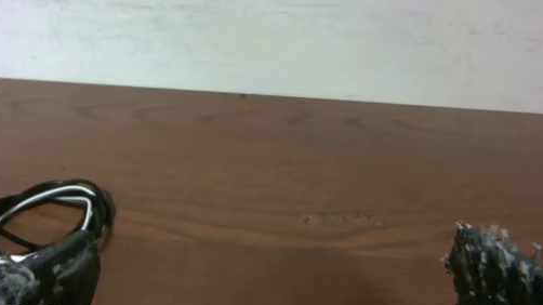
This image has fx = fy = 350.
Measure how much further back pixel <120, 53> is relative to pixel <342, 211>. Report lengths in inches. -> 8.8 inches.
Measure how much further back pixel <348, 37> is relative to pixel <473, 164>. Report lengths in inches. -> 3.9 inches.
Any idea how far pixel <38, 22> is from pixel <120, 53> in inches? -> 5.7 inches.
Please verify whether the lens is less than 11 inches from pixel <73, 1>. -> No.
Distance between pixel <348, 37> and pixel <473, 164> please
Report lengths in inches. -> 10.5 inches.
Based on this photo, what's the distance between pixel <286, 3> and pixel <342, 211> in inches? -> 13.6 inches.
